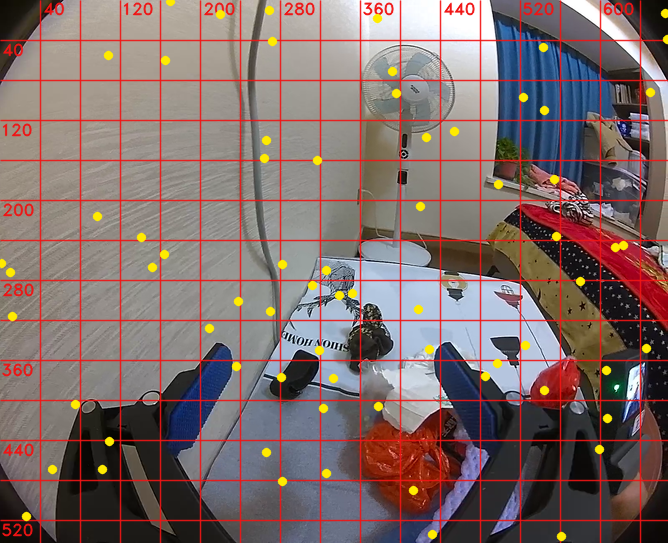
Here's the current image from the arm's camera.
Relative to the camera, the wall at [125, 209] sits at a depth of 10.2 cm.
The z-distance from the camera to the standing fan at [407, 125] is 104.1 cm.
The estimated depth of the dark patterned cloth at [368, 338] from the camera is 31.1 cm.
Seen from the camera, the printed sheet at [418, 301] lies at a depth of 44.9 cm.
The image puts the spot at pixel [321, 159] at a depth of 48.7 cm.
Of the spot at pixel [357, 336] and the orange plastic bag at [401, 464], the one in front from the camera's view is the orange plastic bag at [401, 464].
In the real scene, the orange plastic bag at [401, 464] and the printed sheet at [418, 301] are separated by 31.7 cm, point to point.
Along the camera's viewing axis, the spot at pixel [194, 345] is 17.6 cm out.
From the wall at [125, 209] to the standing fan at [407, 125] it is 123.7 cm.
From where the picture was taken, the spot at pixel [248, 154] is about 22.0 cm away.
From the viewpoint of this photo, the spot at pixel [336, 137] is 58.9 cm away.
